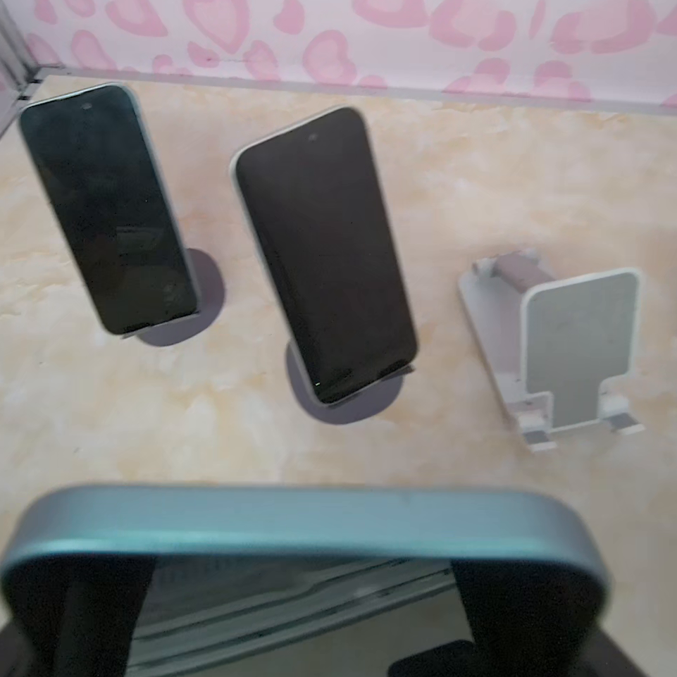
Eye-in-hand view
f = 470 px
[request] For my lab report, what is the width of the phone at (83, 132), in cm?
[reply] 6.9
